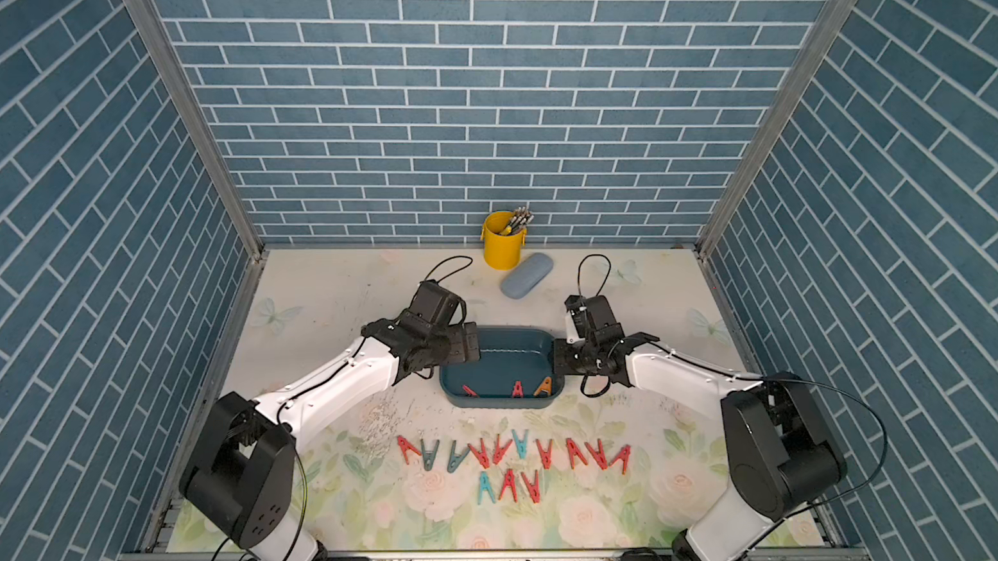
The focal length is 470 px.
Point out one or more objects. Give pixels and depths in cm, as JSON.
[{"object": "yellow metal bucket", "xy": [502, 247], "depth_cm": 114.2}, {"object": "pens in bucket", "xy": [522, 217], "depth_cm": 105.9}]
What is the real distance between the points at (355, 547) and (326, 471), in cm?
14.3
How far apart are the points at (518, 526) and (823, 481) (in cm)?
47.9
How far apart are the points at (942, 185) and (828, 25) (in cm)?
36.6
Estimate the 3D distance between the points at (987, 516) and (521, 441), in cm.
63.2
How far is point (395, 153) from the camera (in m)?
1.057
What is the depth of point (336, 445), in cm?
89.7
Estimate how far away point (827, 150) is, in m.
0.862
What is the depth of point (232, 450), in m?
0.501
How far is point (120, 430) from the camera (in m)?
0.775
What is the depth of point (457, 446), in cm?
90.0
